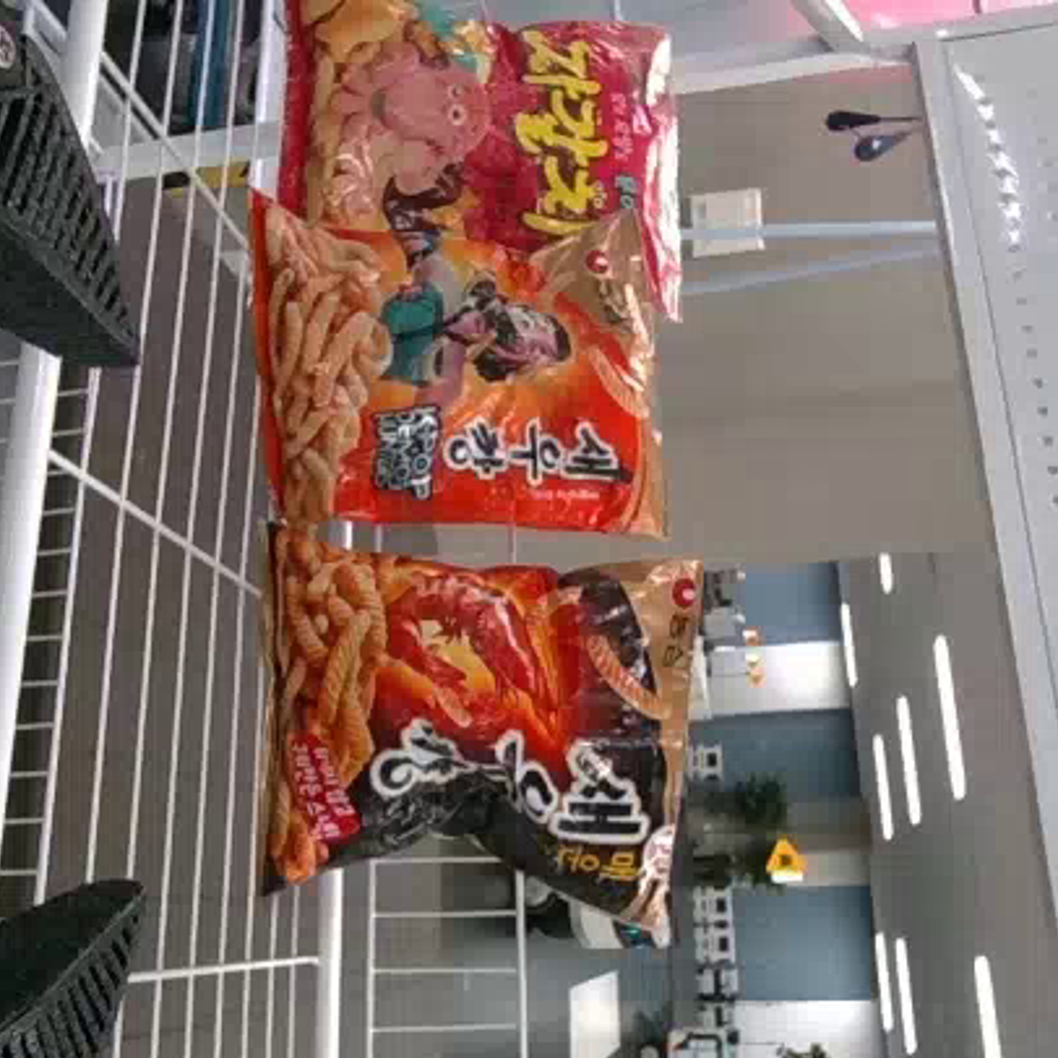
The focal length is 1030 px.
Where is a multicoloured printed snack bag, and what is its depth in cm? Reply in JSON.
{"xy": [532, 131], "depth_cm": 53.6}
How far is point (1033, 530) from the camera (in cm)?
50.1
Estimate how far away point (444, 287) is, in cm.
50.1
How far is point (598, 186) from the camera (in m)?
0.548
